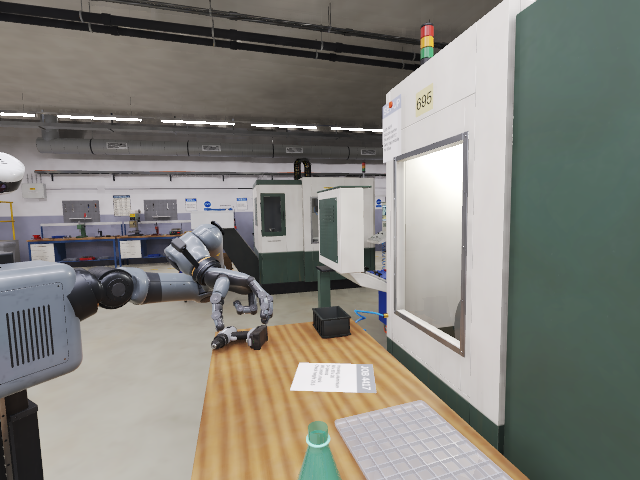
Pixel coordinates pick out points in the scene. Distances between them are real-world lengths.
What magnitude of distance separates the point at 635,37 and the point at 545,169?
0.303 m

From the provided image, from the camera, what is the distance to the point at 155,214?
970.7 centimetres

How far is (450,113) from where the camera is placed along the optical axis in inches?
47.01

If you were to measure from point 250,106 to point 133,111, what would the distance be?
3.004m

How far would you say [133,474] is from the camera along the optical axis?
181.6 centimetres

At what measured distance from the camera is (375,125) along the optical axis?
10.169m

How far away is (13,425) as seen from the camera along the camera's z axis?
77.6 centimetres

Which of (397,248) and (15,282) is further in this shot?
(397,248)

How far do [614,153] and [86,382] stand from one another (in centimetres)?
368.1

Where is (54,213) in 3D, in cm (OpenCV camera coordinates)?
(-734.7, -73.3, 908.9)

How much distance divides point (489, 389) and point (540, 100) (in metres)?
0.875

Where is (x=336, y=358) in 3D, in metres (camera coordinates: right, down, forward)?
(0.069, 0.497, 1.378)

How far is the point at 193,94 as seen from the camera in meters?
7.213

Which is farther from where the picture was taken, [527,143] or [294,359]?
[294,359]

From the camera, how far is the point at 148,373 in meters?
2.973

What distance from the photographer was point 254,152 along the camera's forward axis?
971.5 cm

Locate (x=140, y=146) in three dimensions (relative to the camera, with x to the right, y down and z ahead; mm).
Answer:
(-4883, -2543, 8935)

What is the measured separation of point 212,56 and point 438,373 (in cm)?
595.9

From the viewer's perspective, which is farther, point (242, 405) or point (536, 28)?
point (242, 405)

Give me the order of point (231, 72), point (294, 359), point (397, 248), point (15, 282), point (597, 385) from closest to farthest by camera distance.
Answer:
1. point (15, 282)
2. point (597, 385)
3. point (294, 359)
4. point (397, 248)
5. point (231, 72)

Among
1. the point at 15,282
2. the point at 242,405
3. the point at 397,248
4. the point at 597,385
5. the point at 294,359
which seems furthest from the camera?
the point at 397,248

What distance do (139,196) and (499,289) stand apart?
1046.1 centimetres

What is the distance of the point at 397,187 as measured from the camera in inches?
63.54
